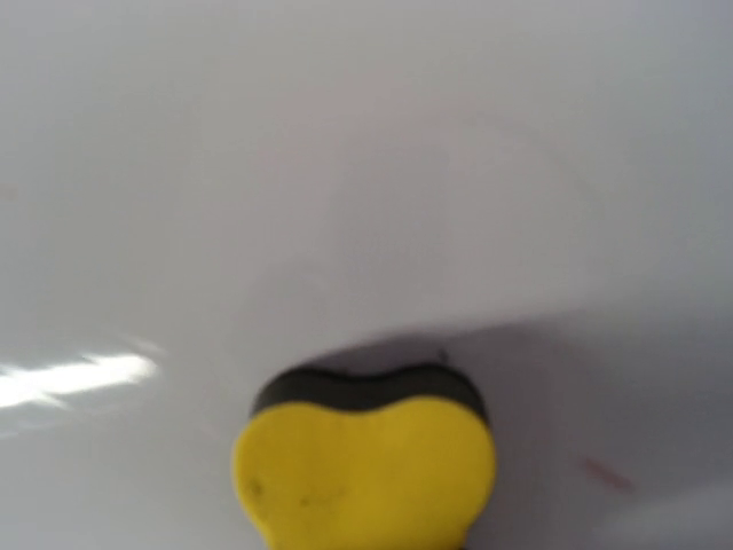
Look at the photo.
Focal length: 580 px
Euclidean distance the spot at 449,411 to the eraser at 367,470 (cm):
1.3
depth reading for the eraser at 367,470 (cm):
7.5
estimated depth of the spot at 116,437 (cm):
10.3
the spot at 401,534 / the spot at 229,279 distance (cm):
5.4
nearer of the spot at 229,279 and the spot at 302,457:
spot at 302,457
